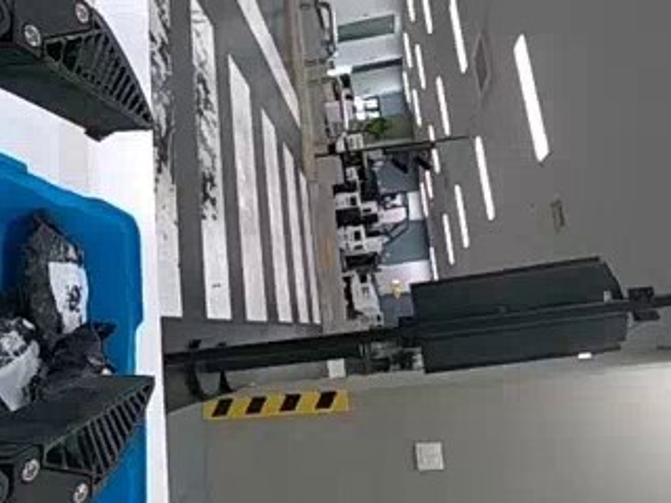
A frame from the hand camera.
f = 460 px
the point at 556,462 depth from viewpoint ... 7.1 feet.
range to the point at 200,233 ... 9.0 feet.
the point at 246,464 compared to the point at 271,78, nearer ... The point at 246,464.
